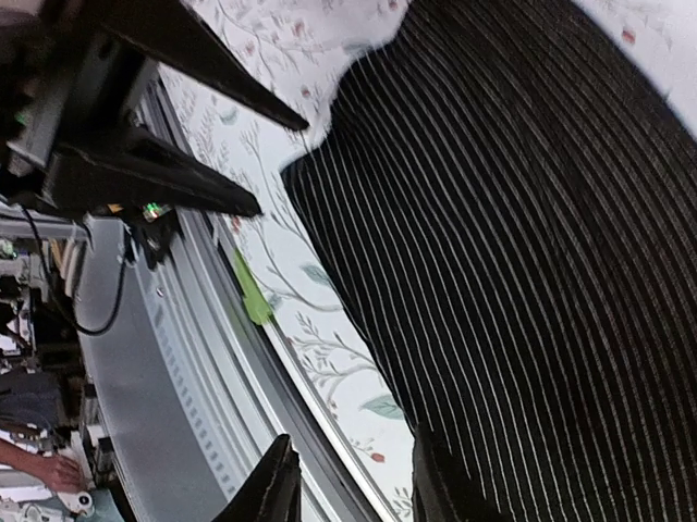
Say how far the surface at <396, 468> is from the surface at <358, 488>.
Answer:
11.2 centimeters
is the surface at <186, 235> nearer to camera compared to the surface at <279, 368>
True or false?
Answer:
false
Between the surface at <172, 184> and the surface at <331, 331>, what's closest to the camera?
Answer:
the surface at <172, 184>
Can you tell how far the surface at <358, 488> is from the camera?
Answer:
7.3 centimeters
